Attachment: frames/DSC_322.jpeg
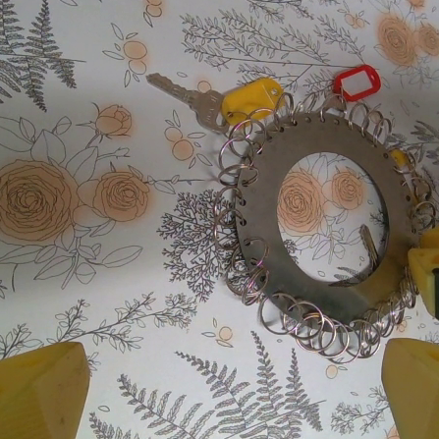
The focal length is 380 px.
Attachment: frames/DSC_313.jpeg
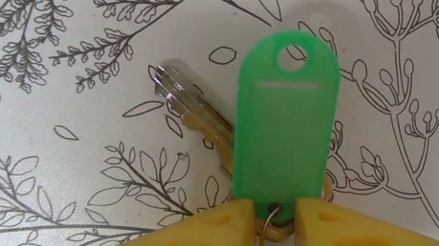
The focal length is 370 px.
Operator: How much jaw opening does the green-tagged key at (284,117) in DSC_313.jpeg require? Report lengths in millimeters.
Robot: 22mm
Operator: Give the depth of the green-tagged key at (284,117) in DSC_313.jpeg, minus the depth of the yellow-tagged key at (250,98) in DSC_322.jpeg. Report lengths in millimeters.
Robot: -151mm
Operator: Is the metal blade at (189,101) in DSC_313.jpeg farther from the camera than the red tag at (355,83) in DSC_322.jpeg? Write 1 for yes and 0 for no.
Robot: 0
